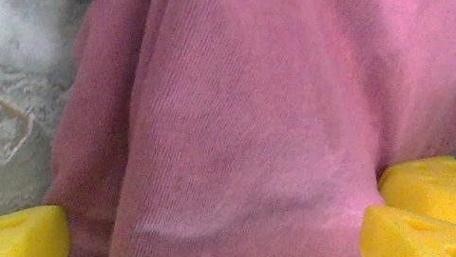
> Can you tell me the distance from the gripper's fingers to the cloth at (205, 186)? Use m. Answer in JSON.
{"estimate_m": 0.015}
